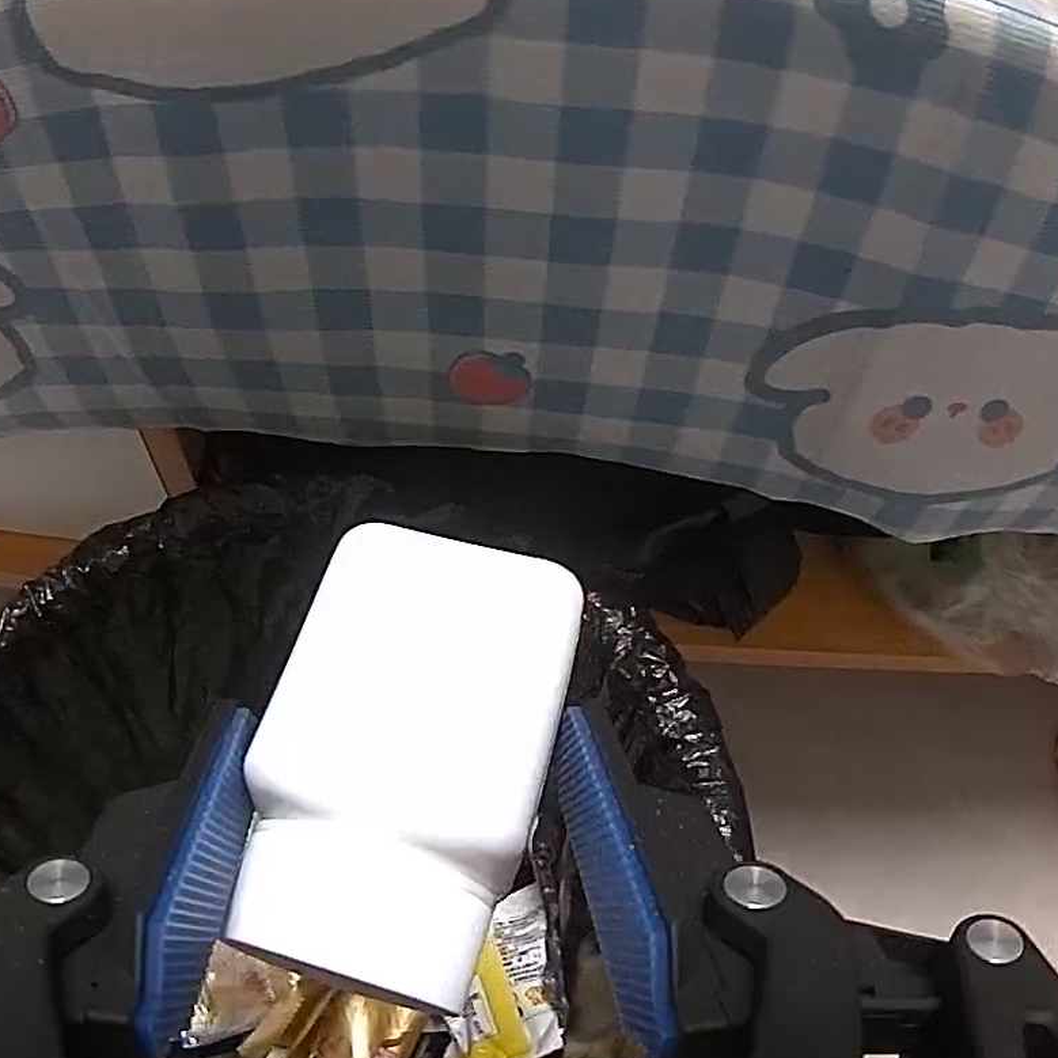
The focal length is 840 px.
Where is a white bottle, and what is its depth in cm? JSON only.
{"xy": [417, 720], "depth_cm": 11.1}
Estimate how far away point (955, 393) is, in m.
0.200
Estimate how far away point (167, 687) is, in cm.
34.3
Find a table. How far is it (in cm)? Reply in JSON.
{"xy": [306, 177], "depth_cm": 18.0}
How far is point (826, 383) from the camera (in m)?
0.209
